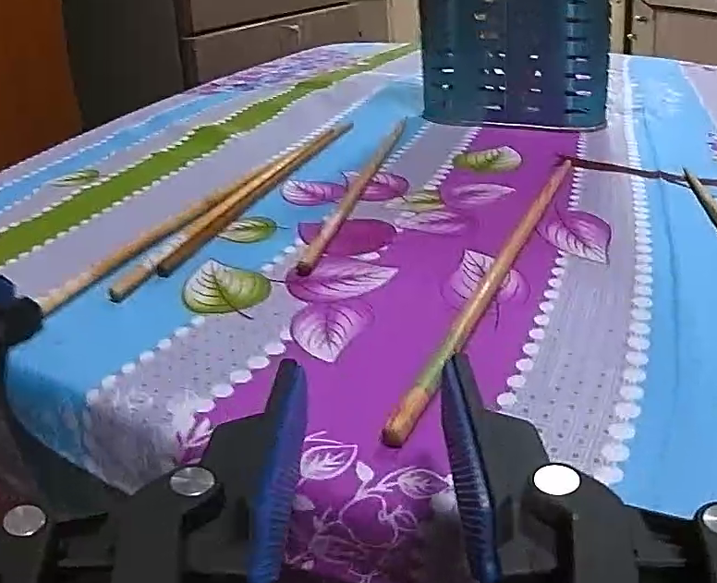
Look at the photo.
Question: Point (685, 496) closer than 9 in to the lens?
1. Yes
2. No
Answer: 1

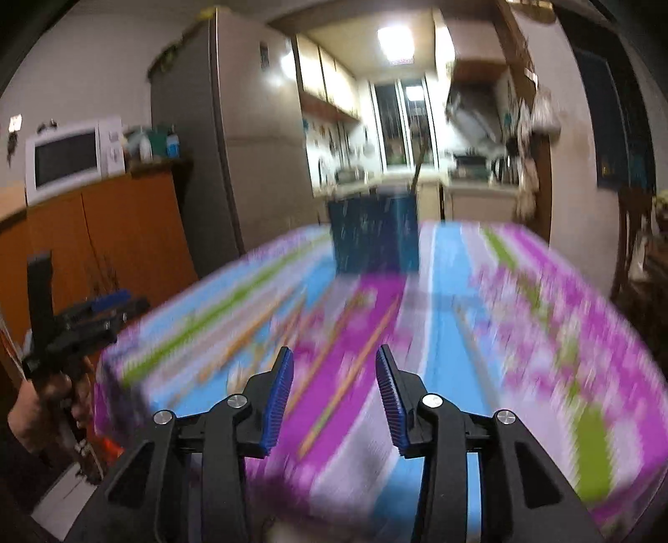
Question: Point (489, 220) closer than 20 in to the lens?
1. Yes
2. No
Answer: 2

